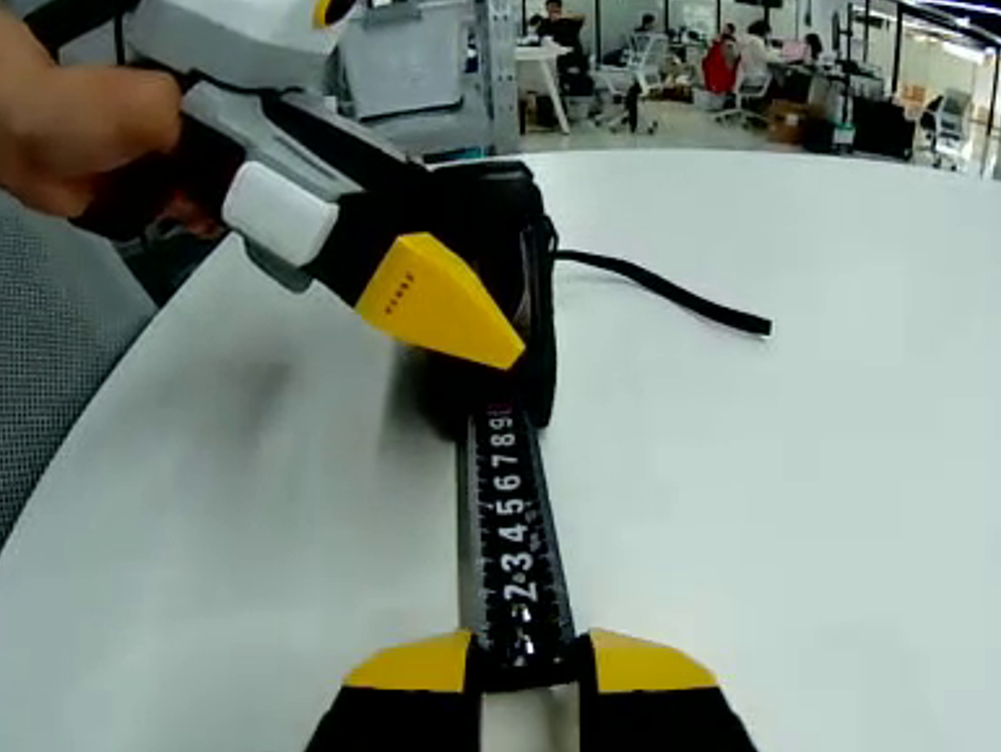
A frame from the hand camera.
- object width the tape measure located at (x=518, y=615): 1.0 inches.
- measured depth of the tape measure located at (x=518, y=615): 4.7 inches.
